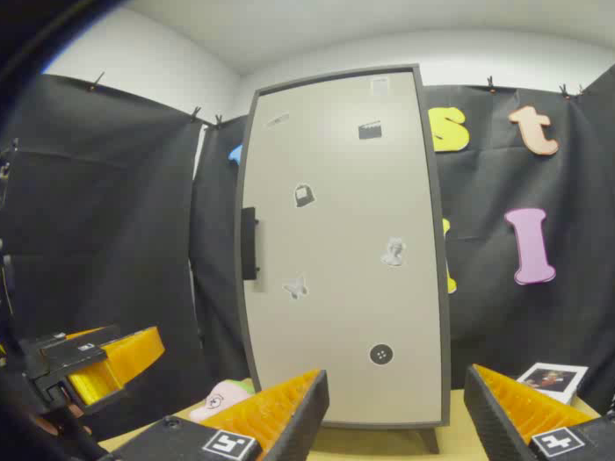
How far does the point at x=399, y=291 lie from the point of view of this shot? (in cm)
about 42.4 cm
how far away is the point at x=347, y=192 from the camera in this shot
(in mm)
about 490 mm
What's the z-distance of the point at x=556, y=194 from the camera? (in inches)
about 28.8 in
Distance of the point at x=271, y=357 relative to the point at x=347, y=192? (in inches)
about 15.1 in
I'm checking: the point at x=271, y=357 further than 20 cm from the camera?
yes
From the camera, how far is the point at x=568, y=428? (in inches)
about 1.4 in
